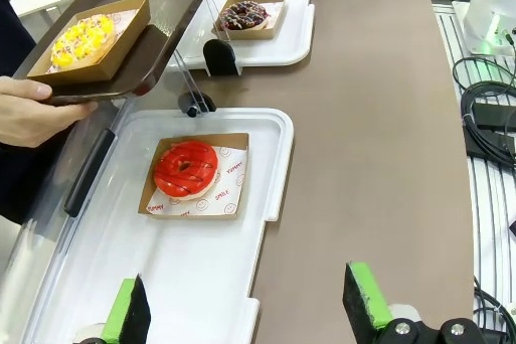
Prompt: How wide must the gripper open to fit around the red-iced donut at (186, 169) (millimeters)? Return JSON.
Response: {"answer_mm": 84}

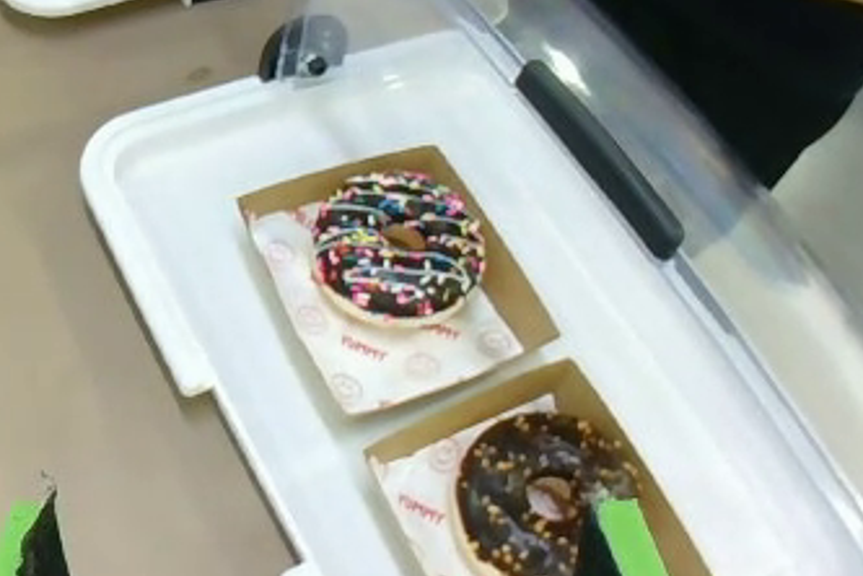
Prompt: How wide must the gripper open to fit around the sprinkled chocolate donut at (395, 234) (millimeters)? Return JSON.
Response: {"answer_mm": 91}

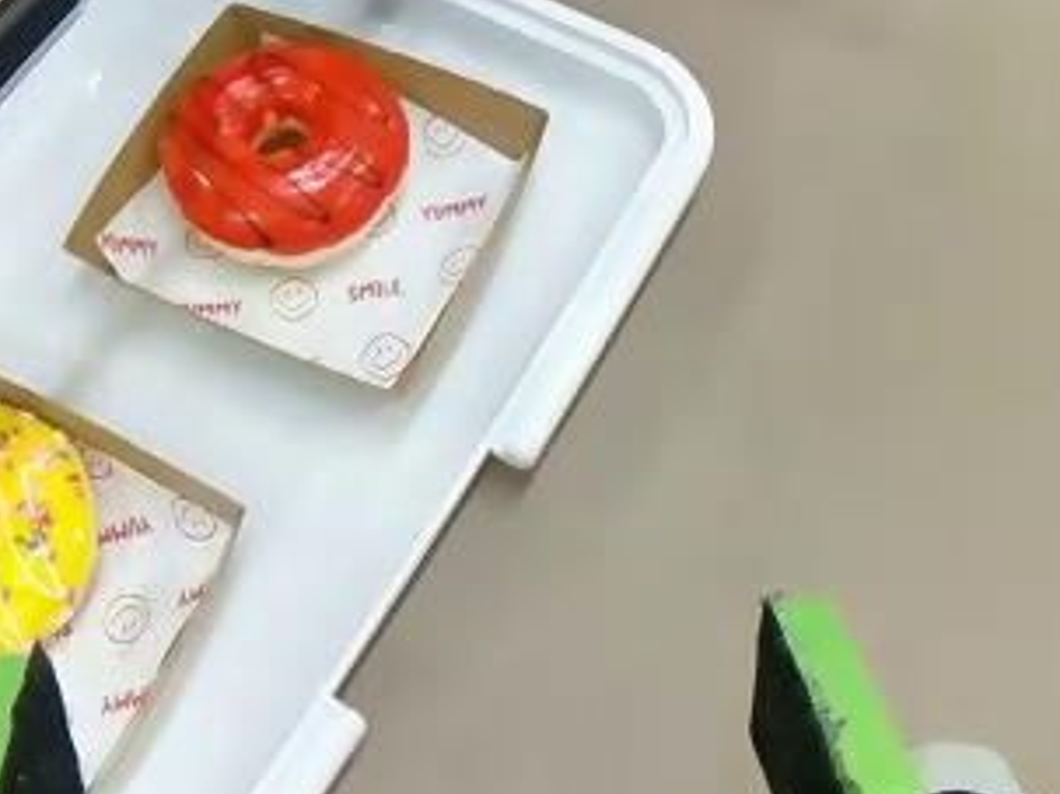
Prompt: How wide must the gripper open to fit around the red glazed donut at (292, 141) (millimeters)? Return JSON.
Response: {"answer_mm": 92}

